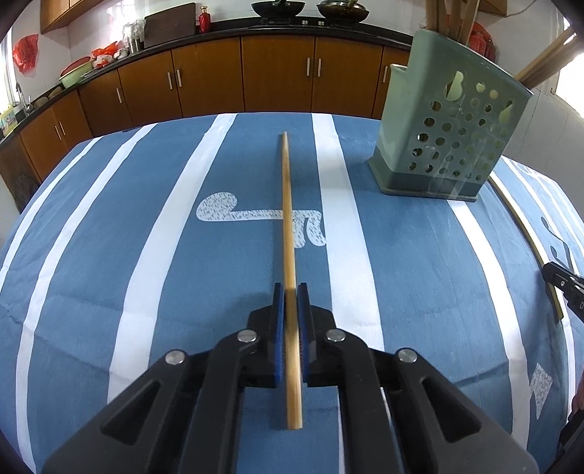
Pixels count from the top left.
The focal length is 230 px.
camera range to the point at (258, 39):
858 mm
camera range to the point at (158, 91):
988 mm
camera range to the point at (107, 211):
172 mm
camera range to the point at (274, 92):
1111 mm
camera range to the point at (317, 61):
975 mm
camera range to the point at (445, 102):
120 mm
